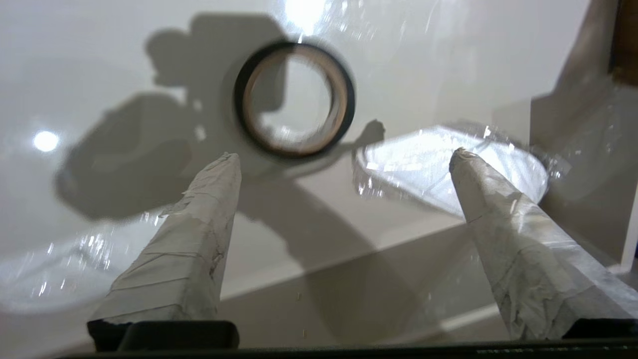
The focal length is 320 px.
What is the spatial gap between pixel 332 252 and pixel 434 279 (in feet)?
0.468

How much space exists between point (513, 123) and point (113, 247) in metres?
0.499

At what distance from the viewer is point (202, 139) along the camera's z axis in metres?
0.366

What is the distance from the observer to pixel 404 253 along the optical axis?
0.464 metres

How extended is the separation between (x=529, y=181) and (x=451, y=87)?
6.28 inches

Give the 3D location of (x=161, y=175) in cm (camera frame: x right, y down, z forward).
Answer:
(-18.3, -0.6, 37.3)

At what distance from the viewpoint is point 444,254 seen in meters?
0.452

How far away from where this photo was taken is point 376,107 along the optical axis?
371 millimetres

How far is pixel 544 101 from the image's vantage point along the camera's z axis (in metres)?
0.378

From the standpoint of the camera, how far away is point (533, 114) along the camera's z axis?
0.386 m

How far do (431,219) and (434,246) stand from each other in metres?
0.039

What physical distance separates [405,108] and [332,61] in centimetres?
10.3

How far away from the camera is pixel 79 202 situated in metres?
0.368

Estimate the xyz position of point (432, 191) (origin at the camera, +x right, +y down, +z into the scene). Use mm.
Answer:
(143, 13, 408)

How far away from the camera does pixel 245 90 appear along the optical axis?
0.336m

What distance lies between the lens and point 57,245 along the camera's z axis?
1.178 ft

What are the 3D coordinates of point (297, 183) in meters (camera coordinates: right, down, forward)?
(-0.029, 0.003, 0.409)

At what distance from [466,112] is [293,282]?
0.324 meters
